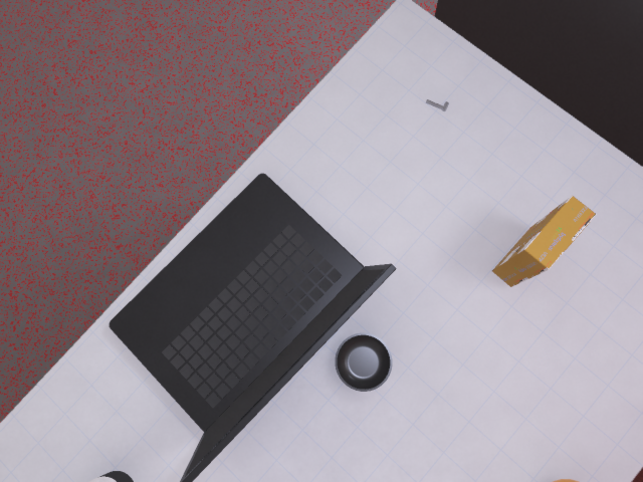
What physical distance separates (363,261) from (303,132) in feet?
0.74

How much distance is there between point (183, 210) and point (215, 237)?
0.91 metres

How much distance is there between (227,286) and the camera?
0.81 meters

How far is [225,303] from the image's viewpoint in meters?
0.81

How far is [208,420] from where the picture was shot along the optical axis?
779 mm

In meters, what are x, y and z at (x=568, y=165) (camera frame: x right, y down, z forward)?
(0.369, -0.114, 0.828)

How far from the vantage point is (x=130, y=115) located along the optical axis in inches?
70.09

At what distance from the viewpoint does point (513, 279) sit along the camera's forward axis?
75.9 cm

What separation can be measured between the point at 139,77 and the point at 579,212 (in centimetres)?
154.9

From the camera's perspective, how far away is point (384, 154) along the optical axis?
85.3 cm

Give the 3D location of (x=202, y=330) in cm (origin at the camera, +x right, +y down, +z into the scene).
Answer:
(-17.3, 13.1, 80.5)

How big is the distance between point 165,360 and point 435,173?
1.600 feet

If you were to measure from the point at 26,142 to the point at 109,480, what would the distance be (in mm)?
1403

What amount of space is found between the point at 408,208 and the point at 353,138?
0.14 meters

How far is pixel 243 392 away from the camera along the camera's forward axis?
77.1 cm

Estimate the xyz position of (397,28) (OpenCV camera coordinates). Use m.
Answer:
(0.123, -0.344, 0.895)

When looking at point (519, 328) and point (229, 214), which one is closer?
point (519, 328)

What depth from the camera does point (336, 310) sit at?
66.6 cm

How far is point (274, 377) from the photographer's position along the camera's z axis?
2.094 feet
